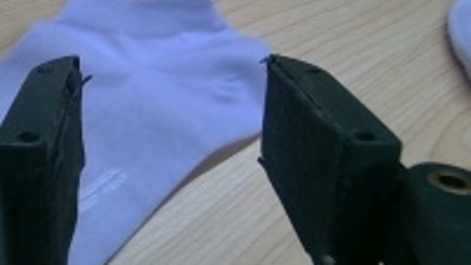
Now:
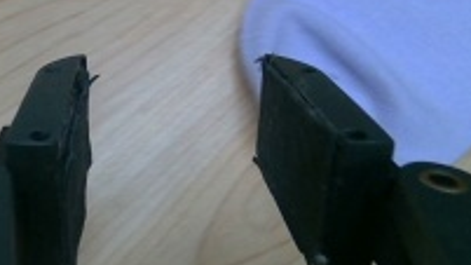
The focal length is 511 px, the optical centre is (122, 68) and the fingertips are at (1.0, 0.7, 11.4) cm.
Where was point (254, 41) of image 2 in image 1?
[462, 31]
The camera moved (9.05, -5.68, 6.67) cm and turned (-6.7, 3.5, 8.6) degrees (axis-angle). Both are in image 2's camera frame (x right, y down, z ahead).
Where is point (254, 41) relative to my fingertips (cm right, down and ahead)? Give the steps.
Same point in image 1: (462, 31)
Lens distortion: small
Without the rotation = (462, 31) rotated by (6.7, -3.5, -8.6) degrees = (412, -75)
Parallax in x = 412 - 254 = 158 px
Pixels from centre = 412 - 122 = 290 px
Depth = (focal length · move right - pixels from centre · move ahead) / parallax = (511 · 9.05 - 290 · 6.67) / 158 = (4624.55 - 1934.3) / 158 = 2690.25 / 158 = 17.0 cm
Right of the camera = (x - centre x) · depth / focal length = (254 - 122) · 17.0 / 511 = 4.4 cm
Down from the camera = (y - centre y) · depth / focal length = (41 - 68) · 17.0 / 511 = -0.9 cm
From the fingertips = (right, down, depth) - fingertips = (4.4, -0.9, 17.0) - (1.0, 0.7, 11.4) = (3.4, -1.6, 5.6) cm
Between the fingers? no
